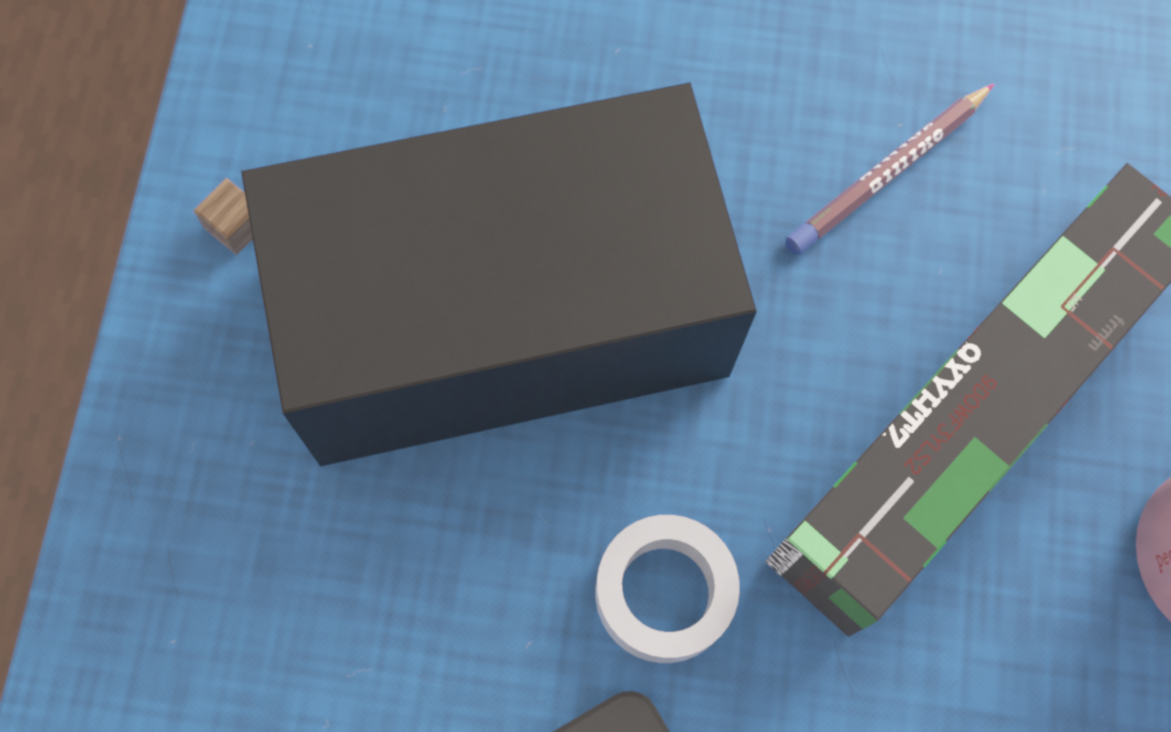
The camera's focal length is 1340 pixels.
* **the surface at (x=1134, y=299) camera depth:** 0.466 metres
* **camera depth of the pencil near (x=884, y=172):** 0.522 metres
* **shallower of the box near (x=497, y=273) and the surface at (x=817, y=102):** the box near (x=497, y=273)
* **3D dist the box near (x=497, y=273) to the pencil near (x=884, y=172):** 0.174 metres
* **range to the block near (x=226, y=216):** 0.499 metres
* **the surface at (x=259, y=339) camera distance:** 0.504 metres
